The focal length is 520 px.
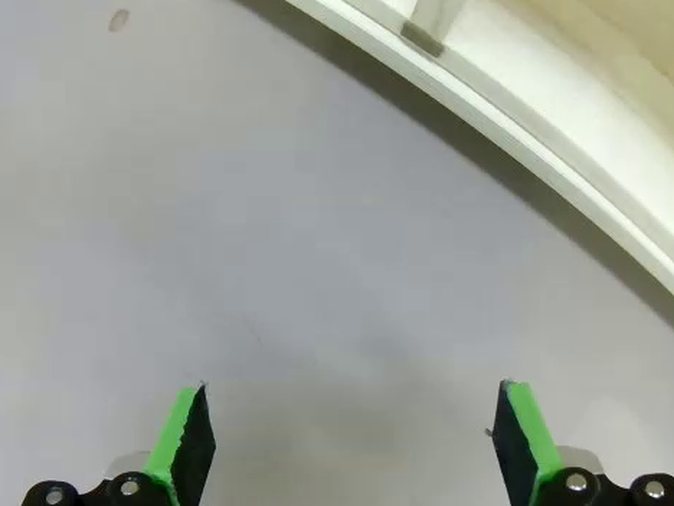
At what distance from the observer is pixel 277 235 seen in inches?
10.06

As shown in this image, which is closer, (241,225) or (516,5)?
(516,5)

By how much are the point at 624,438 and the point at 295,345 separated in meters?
0.199

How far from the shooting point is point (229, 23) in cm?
27.1

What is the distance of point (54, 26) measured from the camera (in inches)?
10.18

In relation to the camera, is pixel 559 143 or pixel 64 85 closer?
pixel 559 143

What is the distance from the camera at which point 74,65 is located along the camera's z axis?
25.6 centimetres

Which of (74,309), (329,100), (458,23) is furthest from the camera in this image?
(329,100)

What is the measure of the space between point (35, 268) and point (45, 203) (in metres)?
0.034

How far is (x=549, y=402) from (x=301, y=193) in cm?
17.3

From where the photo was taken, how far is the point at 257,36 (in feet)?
0.890

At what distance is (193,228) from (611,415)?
252 mm

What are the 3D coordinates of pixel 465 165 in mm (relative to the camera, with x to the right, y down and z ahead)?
(70, -48, 273)

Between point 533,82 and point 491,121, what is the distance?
0.027m

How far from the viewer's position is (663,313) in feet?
0.904

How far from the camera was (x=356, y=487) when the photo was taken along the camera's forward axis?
0.788ft

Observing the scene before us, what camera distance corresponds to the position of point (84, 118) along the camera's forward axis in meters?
0.252

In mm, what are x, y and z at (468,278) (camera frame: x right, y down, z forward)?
(68, 13, 264)

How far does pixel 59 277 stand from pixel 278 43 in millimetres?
171

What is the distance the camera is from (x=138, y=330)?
0.240 metres

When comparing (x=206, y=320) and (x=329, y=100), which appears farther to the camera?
(x=329, y=100)

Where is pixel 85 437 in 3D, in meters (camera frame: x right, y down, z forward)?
(-0.125, 0.092, 0.228)

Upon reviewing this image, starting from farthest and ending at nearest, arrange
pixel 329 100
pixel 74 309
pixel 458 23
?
pixel 329 100, pixel 74 309, pixel 458 23
